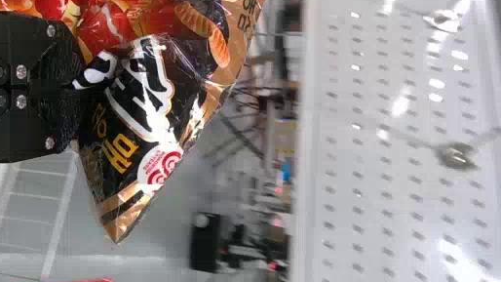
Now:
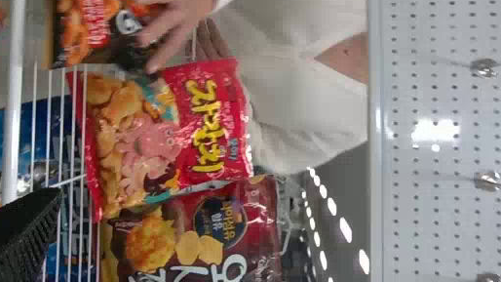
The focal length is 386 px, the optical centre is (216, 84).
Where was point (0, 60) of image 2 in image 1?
out of view
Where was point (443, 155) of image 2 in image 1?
out of view
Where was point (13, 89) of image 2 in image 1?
out of view
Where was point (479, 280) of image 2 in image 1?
out of view
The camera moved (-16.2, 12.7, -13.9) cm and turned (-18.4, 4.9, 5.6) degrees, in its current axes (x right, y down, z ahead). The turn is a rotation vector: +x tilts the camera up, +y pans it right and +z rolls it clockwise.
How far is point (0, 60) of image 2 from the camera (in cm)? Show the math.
Same point in image 1: out of view, so can't triangulate
Depth: about 60.1 cm
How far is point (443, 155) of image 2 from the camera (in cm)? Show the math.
Same point in image 1: out of view, so can't triangulate
Depth: about 49.7 cm
